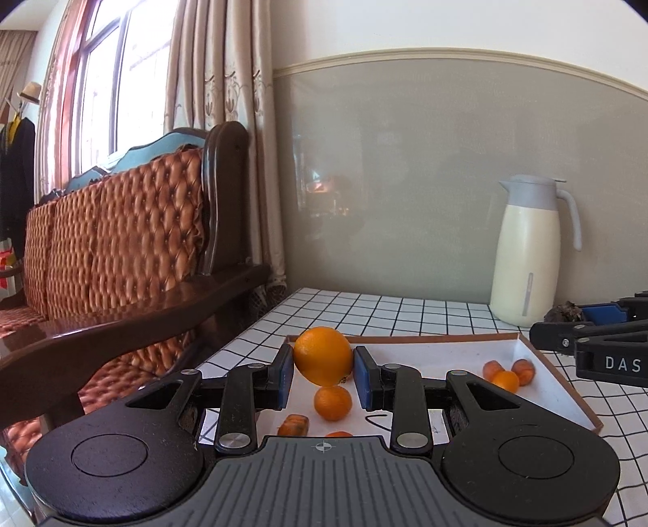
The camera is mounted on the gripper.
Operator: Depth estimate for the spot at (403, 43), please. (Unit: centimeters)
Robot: 53.5
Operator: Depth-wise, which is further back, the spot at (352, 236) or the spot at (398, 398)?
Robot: spot at (352, 236)
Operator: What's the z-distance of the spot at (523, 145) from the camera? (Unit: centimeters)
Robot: 50.0
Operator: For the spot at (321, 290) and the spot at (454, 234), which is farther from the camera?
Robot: spot at (321, 290)
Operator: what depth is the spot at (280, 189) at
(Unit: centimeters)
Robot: 73.1
